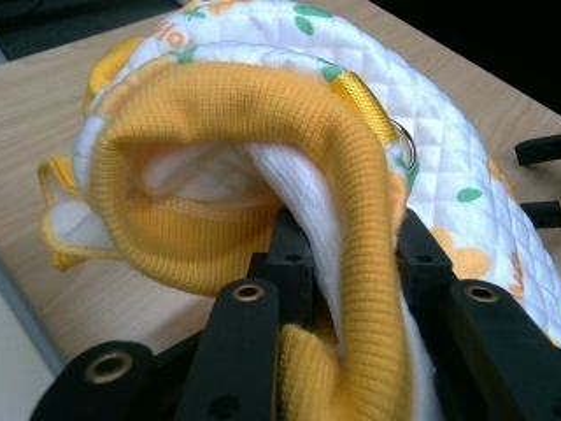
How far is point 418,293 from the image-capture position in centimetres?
7.6

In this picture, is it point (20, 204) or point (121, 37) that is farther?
point (121, 37)

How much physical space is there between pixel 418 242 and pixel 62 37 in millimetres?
1679

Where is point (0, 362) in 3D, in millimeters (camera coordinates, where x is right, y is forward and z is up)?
(-157, 223, -85)

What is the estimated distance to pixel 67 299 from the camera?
0.813 ft

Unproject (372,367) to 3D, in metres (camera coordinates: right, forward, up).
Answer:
(0.016, 0.065, -0.027)

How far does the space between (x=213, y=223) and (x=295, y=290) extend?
0.130 ft

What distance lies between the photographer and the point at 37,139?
319 mm

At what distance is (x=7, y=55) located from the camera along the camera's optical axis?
132.5 cm

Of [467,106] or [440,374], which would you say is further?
[467,106]

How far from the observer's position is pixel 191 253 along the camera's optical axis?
4.10 inches

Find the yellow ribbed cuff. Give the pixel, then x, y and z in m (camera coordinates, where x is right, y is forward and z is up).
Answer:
(355, 264), at (0.015, 0.073, -0.010)

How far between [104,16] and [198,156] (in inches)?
67.64

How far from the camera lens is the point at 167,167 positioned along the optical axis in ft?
0.319

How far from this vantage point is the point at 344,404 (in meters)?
0.065

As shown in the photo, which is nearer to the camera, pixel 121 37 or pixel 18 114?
pixel 18 114

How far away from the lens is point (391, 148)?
9.5 cm

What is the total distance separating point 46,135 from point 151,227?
279 millimetres
